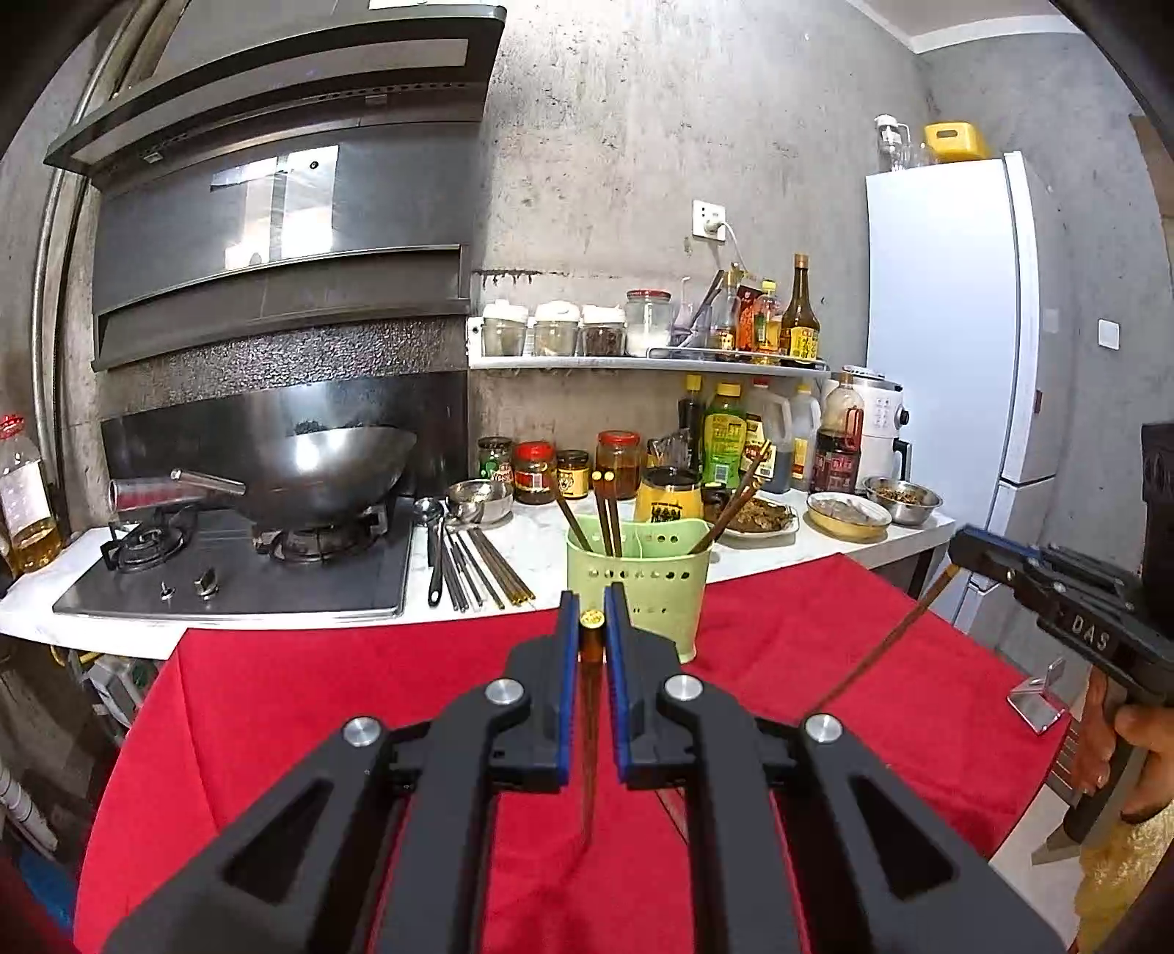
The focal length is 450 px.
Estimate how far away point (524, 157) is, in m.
0.708
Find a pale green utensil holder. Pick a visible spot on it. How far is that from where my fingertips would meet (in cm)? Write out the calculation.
Where the fingertips would meet: pixel (584, 613), depth ≈ 13.1 cm
Pale green utensil holder: pixel (662, 581), depth ≈ 41.3 cm
Ahead = object depth − fingertip depth = 41.3 − 13.1 = 28.2 cm
Right of the fingertips ≈ 7.2 cm
Down from the fingertips ≈ 4.6 cm
Total distance = √(ahead² + right² + down²) = √(28.2² + 7.2² + 4.6²) = 29.5 cm
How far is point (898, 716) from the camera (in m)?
0.334
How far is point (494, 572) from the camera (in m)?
0.619
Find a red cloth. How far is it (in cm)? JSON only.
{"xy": [238, 707], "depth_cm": 31.2}
